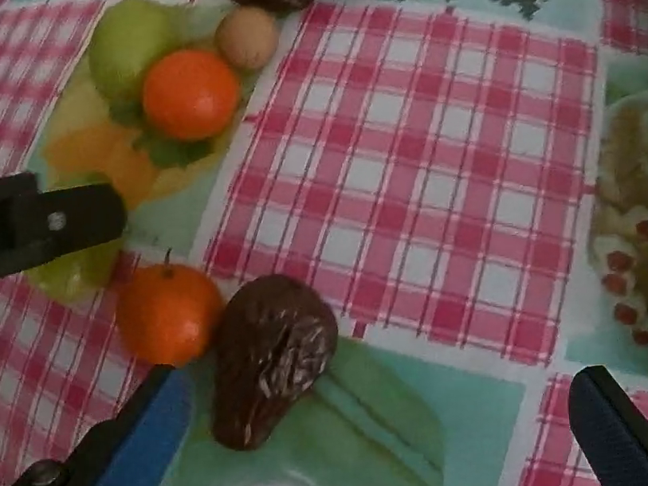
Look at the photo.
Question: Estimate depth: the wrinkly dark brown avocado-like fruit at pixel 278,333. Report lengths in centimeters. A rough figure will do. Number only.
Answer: 13

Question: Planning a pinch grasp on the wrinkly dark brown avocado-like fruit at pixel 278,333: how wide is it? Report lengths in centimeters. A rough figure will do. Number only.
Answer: 3

